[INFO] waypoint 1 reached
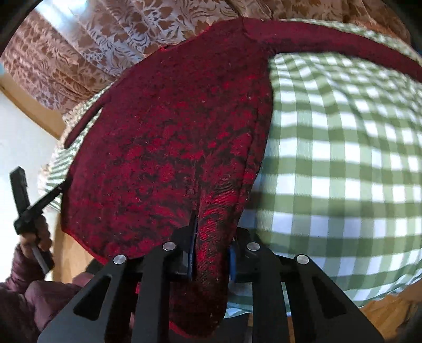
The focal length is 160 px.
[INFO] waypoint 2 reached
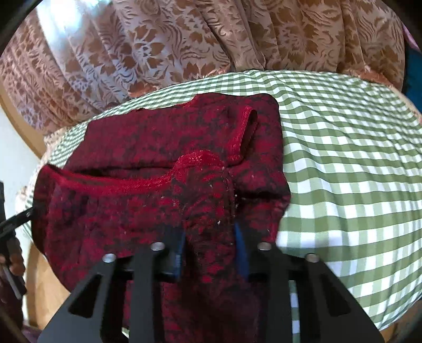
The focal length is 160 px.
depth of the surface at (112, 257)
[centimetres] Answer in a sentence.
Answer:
The estimated depth of the surface at (112, 257) from the camera is 6.3 cm.
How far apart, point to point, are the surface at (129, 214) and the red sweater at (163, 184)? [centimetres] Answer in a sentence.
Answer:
As the crow flies, the surface at (129, 214) to the red sweater at (163, 184) is 4.7 cm.
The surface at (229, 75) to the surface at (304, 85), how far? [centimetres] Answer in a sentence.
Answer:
The Euclidean distance from the surface at (229, 75) to the surface at (304, 85) measures 19.3 cm.
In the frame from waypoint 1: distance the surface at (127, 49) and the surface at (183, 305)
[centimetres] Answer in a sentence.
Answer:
The distance of the surface at (127, 49) from the surface at (183, 305) is about 70.9 cm.
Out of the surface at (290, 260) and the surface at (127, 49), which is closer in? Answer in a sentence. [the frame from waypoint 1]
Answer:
Checking the surface at (290, 260) against the surface at (127, 49), the one with less depth is the surface at (290, 260).
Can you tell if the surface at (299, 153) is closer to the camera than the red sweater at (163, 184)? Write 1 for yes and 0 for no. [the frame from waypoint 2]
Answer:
0
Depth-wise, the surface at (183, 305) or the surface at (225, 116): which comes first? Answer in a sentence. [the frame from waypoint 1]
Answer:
Of the surface at (225, 116) and the surface at (183, 305), the one nearer the lens is the surface at (183, 305).
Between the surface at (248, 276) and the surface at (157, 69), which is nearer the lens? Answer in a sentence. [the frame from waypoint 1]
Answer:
Comparing the surface at (157, 69) with the surface at (248, 276), the nearer to the camera is the surface at (248, 276).
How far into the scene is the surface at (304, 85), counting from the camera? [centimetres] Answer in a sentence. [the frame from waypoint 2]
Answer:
In camera coordinates, the surface at (304, 85) has a depth of 27.6 cm.
